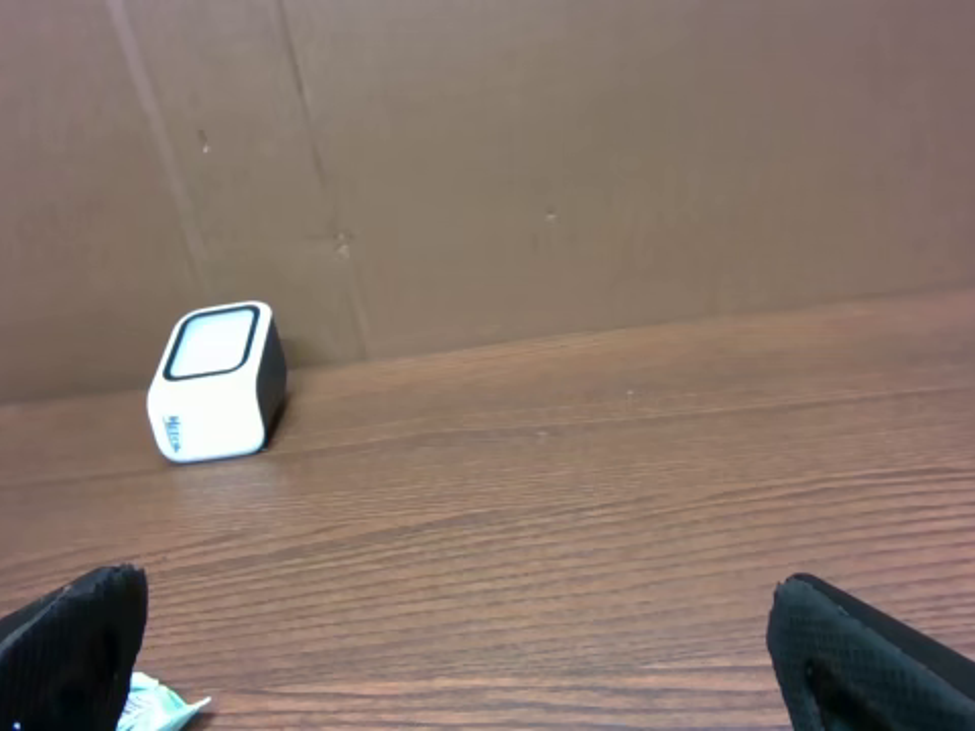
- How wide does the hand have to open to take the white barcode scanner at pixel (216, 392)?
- About 10.9 centimeters across.
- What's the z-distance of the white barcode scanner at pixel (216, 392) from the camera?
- Roughly 50.5 centimeters.
